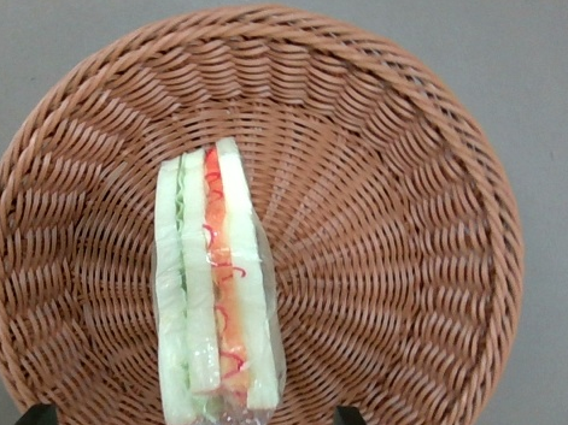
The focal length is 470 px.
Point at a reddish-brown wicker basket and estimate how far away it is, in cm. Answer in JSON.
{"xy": [384, 202], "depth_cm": 27.9}
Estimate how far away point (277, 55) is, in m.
0.237
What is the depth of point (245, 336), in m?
0.193
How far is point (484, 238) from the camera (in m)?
0.243
